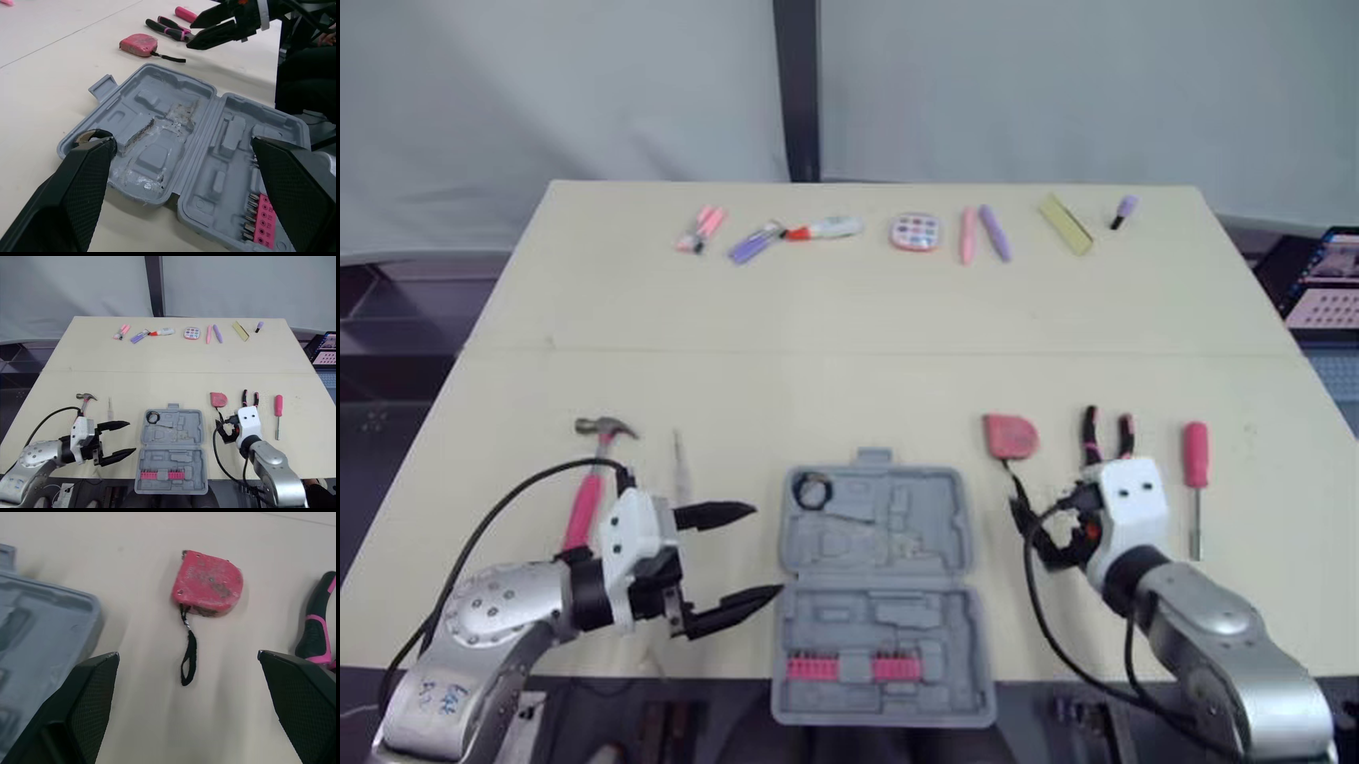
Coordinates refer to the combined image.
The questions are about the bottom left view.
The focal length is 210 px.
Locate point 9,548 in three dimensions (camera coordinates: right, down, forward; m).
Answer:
(-0.123, -0.069, 0.155)

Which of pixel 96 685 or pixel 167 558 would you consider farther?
pixel 167 558

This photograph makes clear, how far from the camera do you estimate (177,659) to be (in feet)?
0.525

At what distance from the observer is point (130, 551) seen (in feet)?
0.695

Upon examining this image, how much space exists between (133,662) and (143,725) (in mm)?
46

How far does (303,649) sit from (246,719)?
72mm

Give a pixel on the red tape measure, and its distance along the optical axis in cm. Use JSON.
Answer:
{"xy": [208, 582], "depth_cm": 17.7}

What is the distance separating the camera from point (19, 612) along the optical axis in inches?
6.19

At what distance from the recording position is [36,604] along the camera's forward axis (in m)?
0.165

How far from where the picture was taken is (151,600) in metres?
0.184

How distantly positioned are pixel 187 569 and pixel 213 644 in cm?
7.0

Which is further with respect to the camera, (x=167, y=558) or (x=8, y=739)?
(x=167, y=558)

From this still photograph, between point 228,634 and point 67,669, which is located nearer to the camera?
point 67,669

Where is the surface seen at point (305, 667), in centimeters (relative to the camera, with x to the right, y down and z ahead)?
(4.7, 1.0, 7.1)

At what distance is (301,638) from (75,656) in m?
0.176

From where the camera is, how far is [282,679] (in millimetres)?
81

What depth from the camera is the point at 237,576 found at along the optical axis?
0.592 ft

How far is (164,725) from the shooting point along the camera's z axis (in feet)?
0.455
